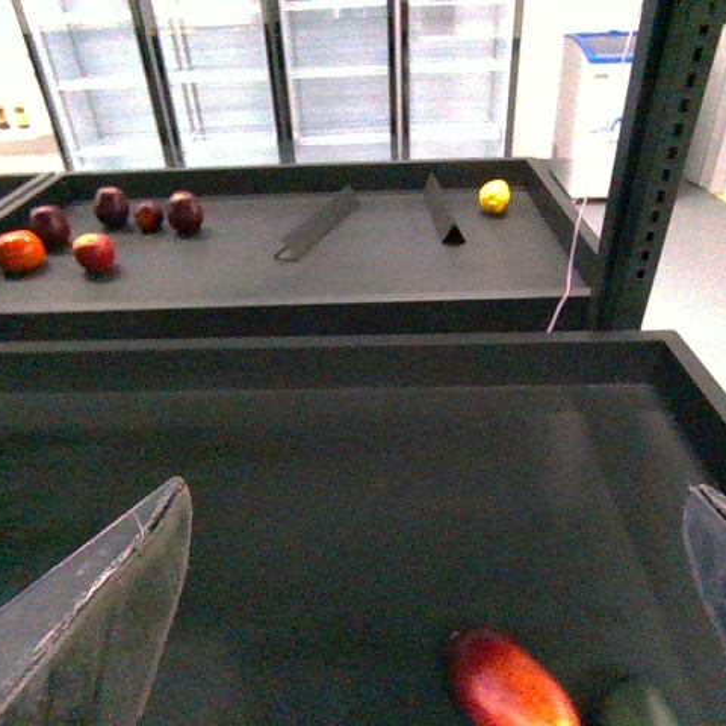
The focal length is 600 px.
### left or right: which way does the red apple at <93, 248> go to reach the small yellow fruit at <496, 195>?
Right

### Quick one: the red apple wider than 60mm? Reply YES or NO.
YES

